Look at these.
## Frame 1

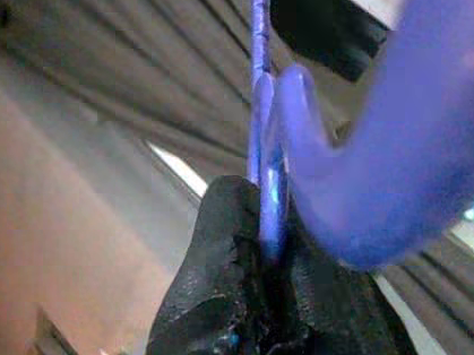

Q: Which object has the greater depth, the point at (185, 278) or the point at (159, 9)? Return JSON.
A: {"result": "point at (159, 9)"}
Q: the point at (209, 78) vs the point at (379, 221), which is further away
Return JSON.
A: {"result": "point at (209, 78)"}
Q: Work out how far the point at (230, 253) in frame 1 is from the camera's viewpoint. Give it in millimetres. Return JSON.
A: {"result_mm": 67}
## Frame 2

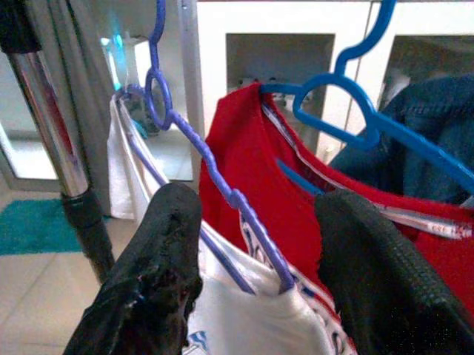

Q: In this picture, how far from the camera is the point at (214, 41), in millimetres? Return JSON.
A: {"result_mm": 732}
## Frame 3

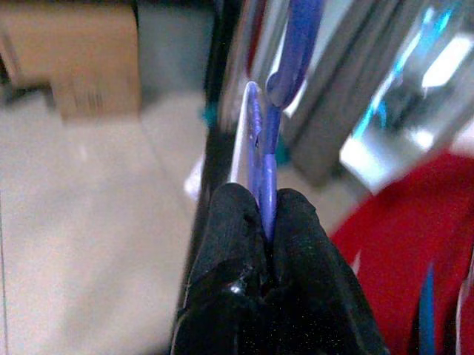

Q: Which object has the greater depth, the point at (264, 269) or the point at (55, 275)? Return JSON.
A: {"result": "point at (55, 275)"}
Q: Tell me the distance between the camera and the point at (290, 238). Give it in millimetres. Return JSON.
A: {"result_mm": 68}
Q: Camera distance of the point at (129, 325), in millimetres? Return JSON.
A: {"result_mm": 809}
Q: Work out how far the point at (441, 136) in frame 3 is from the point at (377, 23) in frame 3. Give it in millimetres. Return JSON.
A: {"result_mm": 408}
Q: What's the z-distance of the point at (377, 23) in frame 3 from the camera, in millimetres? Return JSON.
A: {"result_mm": 869}
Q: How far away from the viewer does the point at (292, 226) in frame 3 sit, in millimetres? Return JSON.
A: {"result_mm": 70}
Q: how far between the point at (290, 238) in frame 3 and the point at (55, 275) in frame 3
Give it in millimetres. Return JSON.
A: {"result_mm": 996}
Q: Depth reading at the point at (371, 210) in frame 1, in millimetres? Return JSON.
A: {"result_mm": 63}
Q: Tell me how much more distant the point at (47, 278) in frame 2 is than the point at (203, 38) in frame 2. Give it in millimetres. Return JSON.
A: {"result_mm": 299}
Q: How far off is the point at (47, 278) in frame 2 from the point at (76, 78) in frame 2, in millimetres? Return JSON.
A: {"result_mm": 697}
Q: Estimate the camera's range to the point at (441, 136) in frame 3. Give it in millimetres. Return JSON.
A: {"result_mm": 945}
